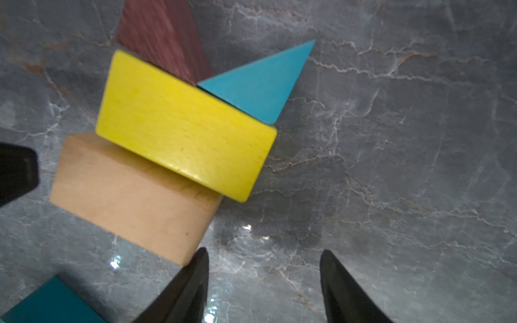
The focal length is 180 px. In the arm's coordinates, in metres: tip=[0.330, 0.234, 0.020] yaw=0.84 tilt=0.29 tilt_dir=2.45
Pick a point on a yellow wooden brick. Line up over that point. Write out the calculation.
Yellow wooden brick: pixel (164, 119)
Going straight down, the gripper lands at: (262, 246)
Offset right in the picture: about -0.035 m
Offset up in the picture: about 0.067 m
Picture right, in the arm's axes = (cos(yaw), sin(yaw)) = (cos(0.84), sin(0.84)) = (0.667, 0.745)
Picture up, in the arm's axes = (-sin(yaw), cos(yaw)) = (-0.745, 0.667)
Move = offset right * picture right + offset up * picture up = -0.035 * (0.667, 0.745) + 0.067 * (-0.745, 0.667) = (-0.073, 0.019) m
New position = tip + move = (0.330, 0.234) + (-0.073, 0.019) = (0.257, 0.253) m
Distance to move = sqrt((-0.073)^2 + 0.019^2) = 0.075 m
Lined up to begin with (within 0.02 m)? 0.075 >= 0.02, so no
